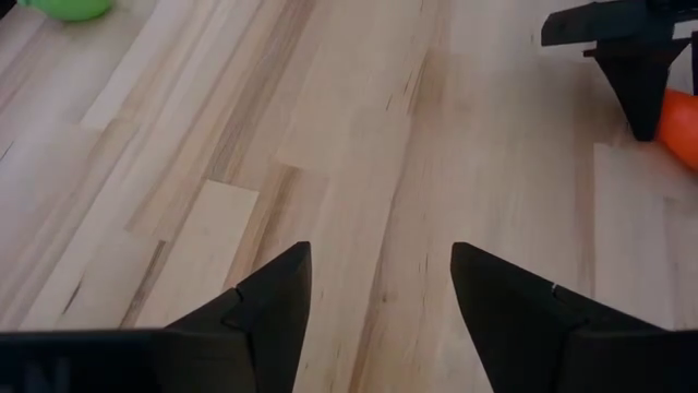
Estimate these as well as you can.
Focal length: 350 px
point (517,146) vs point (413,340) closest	point (413,340)
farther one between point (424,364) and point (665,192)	point (665,192)
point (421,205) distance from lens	249 mm
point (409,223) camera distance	244 mm
